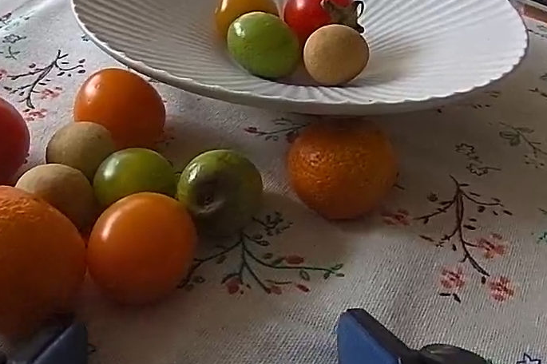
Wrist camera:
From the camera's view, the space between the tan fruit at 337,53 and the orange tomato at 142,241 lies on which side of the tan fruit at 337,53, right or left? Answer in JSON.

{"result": "left"}

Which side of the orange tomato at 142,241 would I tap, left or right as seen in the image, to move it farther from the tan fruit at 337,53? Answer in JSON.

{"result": "right"}

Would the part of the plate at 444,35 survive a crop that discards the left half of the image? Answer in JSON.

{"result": "yes"}

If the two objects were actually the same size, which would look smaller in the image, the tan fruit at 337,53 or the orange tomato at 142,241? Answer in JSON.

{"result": "the tan fruit"}

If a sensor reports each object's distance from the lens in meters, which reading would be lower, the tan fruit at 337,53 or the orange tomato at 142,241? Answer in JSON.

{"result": "the orange tomato"}

